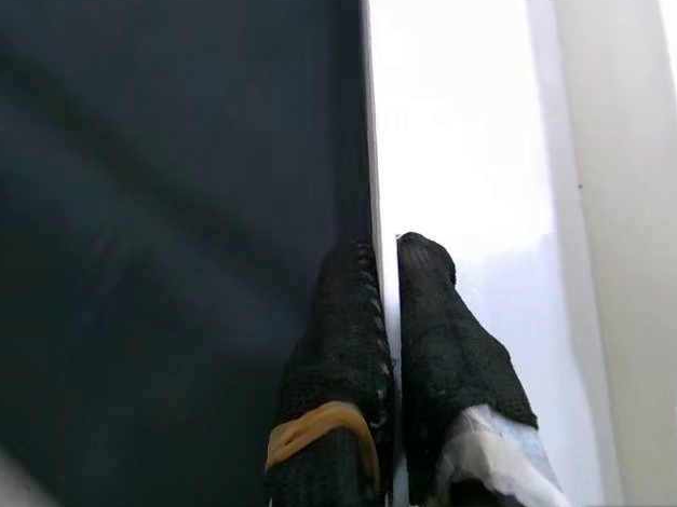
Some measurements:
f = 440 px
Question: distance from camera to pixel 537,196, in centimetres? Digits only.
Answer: 16.3

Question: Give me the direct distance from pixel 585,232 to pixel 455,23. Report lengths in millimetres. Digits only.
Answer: 98

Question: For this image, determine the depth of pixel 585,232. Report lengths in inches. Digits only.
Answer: 6.5

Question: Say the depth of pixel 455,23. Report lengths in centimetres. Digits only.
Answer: 17.4

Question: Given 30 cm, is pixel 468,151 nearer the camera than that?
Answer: Yes

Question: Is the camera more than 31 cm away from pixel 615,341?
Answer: No

